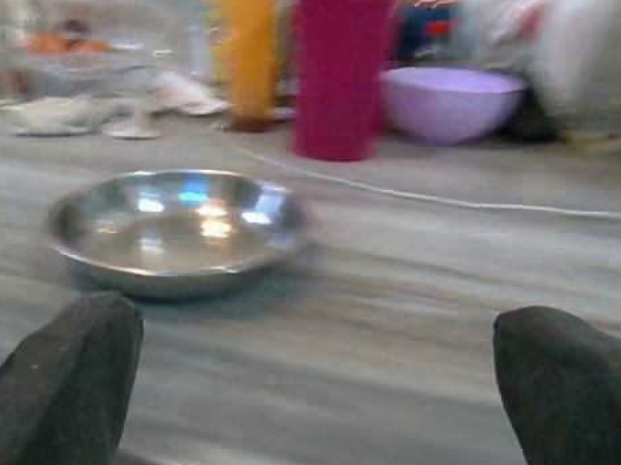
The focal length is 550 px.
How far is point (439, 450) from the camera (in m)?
0.215
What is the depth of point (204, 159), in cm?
53.3
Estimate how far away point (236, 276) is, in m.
0.287
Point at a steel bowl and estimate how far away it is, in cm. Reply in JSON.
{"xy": [175, 233], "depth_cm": 35.0}
